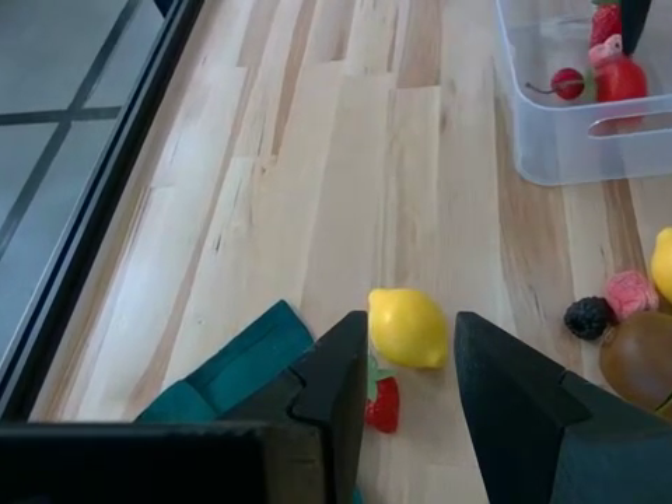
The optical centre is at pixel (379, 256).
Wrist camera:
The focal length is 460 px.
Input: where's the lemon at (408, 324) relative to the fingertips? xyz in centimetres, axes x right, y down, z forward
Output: (0.7, 2.0, 15.1)
